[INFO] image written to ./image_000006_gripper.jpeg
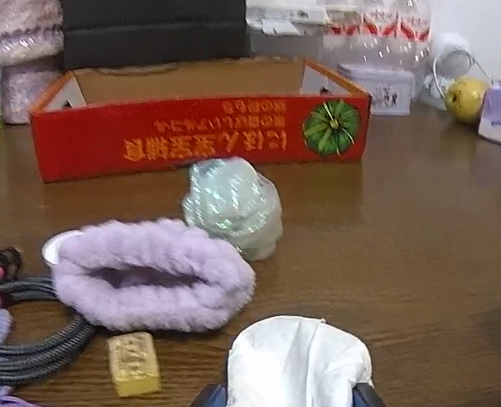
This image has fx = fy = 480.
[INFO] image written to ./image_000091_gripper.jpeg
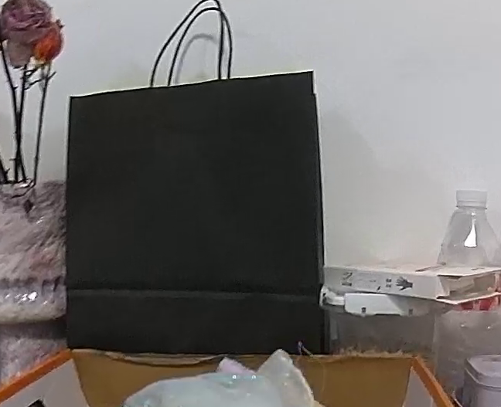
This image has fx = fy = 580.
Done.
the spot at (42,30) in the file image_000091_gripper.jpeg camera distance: 19.8 inches.
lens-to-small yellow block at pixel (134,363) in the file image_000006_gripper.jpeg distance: 8.4 inches.
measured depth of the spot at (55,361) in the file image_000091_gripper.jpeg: 19.4 inches.
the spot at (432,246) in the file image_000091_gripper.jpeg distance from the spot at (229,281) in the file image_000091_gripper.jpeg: 9.3 inches.
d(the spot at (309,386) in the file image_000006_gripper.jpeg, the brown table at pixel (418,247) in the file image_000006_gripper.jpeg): 9.0 inches.
